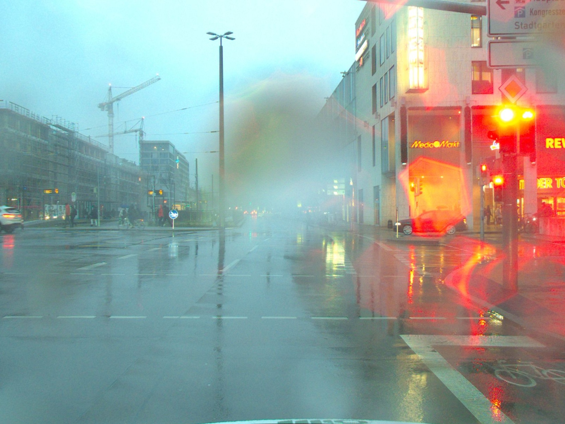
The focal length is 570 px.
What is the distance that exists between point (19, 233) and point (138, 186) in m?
8.01

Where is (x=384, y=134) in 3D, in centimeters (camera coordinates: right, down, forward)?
(1004, -729, 5587)

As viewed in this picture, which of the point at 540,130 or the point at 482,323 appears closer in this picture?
the point at 482,323

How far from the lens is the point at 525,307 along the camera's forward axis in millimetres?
8812

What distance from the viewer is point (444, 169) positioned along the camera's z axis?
1905 inches

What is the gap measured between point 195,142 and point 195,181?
2523mm

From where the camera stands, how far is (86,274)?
41.4 feet

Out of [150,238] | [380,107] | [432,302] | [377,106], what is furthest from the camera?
[380,107]

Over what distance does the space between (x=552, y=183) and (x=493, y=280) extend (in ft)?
144

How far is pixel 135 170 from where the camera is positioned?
38.8 metres

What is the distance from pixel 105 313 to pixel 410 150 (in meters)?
43.0

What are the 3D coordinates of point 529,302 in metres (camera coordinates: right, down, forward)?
(4.13, 1.44, 9.46)

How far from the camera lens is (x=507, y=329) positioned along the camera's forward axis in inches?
290

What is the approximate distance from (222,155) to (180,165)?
676 centimetres

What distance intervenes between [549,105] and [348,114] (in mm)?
18546

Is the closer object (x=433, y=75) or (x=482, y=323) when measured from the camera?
(x=482, y=323)

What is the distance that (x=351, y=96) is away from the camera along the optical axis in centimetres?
5574

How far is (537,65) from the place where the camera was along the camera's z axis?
34.1 ft

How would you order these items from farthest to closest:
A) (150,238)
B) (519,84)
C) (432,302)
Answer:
(150,238) → (519,84) → (432,302)

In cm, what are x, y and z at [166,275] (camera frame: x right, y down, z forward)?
(-792, 410, 3897)

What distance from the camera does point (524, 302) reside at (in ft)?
31.9

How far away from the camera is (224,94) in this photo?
150 ft

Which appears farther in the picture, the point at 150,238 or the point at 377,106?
the point at 377,106
